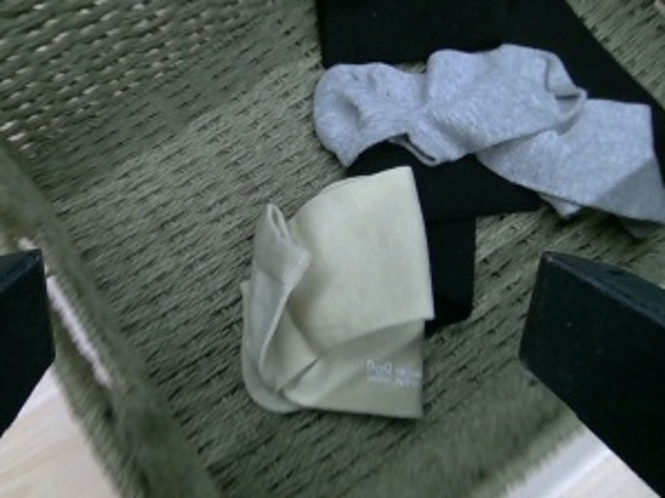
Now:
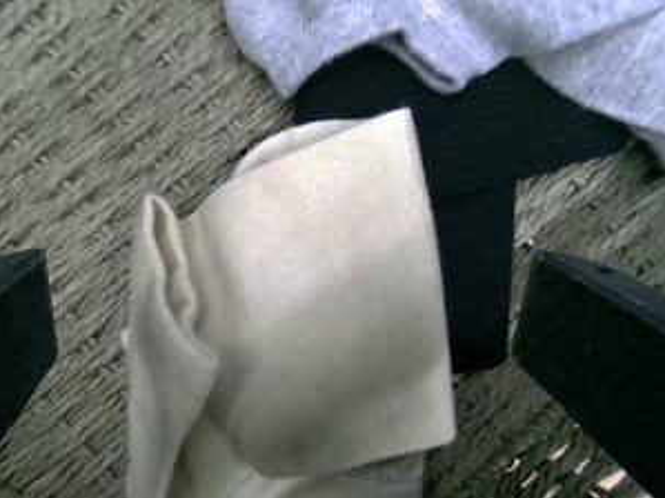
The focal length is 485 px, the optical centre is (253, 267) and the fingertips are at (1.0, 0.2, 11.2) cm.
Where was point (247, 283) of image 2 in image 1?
[322, 242]
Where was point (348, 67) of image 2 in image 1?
[379, 152]
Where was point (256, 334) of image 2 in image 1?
[326, 269]
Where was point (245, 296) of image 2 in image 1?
[321, 249]
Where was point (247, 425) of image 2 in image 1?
[317, 316]
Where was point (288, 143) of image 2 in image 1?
[346, 182]
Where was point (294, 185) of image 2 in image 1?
[350, 197]
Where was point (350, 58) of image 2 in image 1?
[380, 147]
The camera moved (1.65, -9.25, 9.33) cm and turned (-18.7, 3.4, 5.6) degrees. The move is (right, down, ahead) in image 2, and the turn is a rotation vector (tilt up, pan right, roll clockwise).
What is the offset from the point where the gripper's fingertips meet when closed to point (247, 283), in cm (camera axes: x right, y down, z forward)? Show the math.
Same point in image 1: (322, 242)
Lens distortion: small
Without the rotation = (322, 242) rotated by (18.7, -3.4, -5.6) degrees = (286, 70)
Disparity in y = 70 - 283 = -213 px
Pixels from centre = 70 - 267 = -197 px
Depth = (focal length * move down - pixels from centre * move ahead) / disparity = (485 * (-9.25) - (-197) * 9.33) / (-213) = (-4486.25 - (-1838.01)) / (-213) = -2648.24 / (-213) = 12.4 cm
Right of the camera = (x - centre x) * depth / focal length = (247 - 253) * 12.4 / 485 = -0.2 cm
Down from the camera = (y - centre y) * depth / focal length = (283 - 267) * 12.4 / 485 = 0.4 cm
From the fingertips = (right, down, depth) - fingertips = (-0.2, 0.4, 12.4) - (1.0, 0.2, 11.2) = (-1.2, 0.2, 1.2) cm
Would closing now pinch that exact spot? maybe
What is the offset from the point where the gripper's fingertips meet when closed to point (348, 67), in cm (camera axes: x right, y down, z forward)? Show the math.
Same point in image 1: (379, 152)
Lens distortion: small
Without the rotation = (379, 152) rotated by (18.7, -3.4, -5.6) degrees = (343, -46)
Disparity in y = -46 - 67 = -113 px
Pixels from centre = -46 - 267 = -313 px
Depth = (focal length * move down - pixels from centre * move ahead) / disparity = (485 * (-9.25) - (-313) * 9.33) / (-113) = (-4486.25 - (-2920.29)) / (-113) = -1565.96 / (-113) = 13.9 cm
Right of the camera = (x - centre x) * depth / focal length = (348 - 253) * 13.9 / 485 = 2.7 cm
Down from the camera = (y - centre y) * depth / focal length = (67 - 267) * 13.9 / 485 = -5.7 cm
From the fingertips = (right, down, depth) - fingertips = (2.7, -5.7, 13.9) - (1.0, 0.2, 11.2) = (1.7, -5.9, 2.7) cm
Would closing now pinch that exact spot? no
